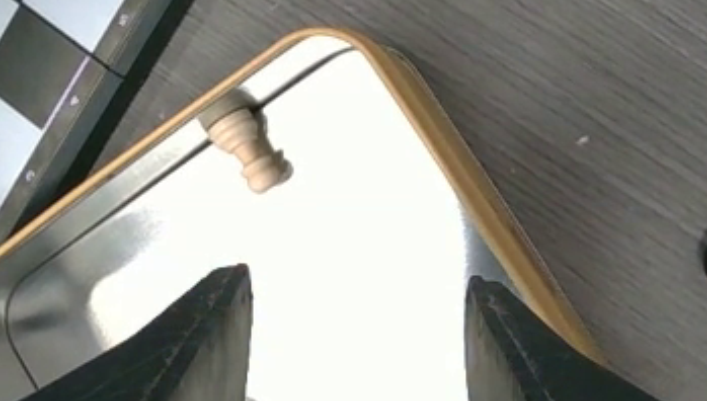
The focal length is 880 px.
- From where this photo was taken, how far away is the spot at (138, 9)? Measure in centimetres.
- About 30cm.
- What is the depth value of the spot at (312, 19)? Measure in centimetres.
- The camera is 30cm from the spot at (312, 19).
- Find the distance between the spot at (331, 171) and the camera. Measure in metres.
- I'd estimate 0.30m.
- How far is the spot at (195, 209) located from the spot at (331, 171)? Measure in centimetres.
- I get 5cm.
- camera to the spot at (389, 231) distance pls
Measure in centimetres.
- The spot at (389, 231) sits about 29cm away.
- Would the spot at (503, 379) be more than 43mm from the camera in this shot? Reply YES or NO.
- YES.
